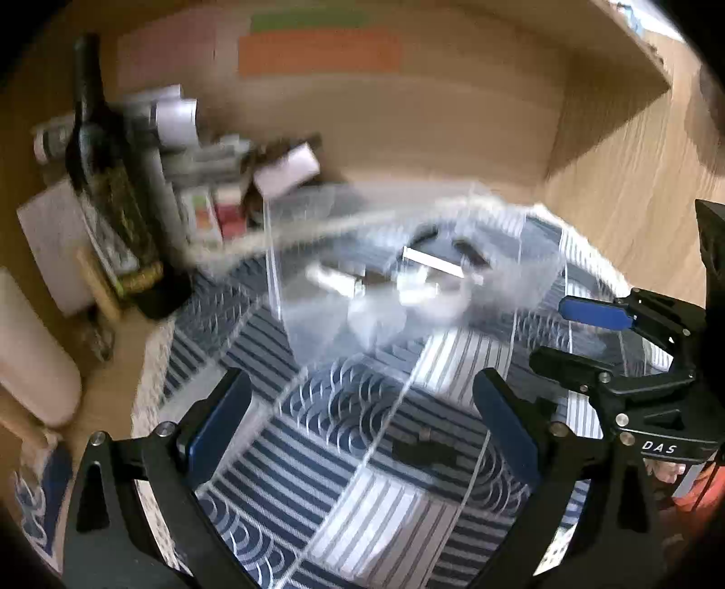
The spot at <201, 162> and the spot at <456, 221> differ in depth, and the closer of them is the spot at <201, 162>.
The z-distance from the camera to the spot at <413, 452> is 16.2 centimetres.
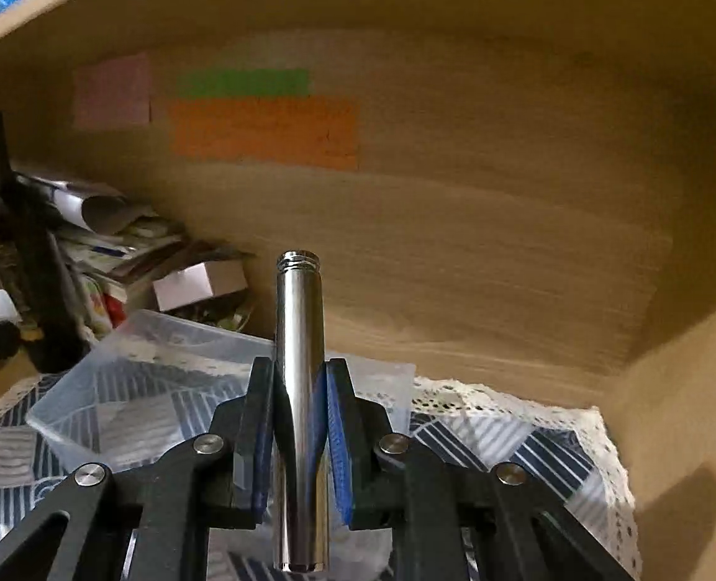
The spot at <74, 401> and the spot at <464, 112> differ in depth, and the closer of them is the spot at <74, 401>.
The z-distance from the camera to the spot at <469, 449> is 31.3 centimetres.
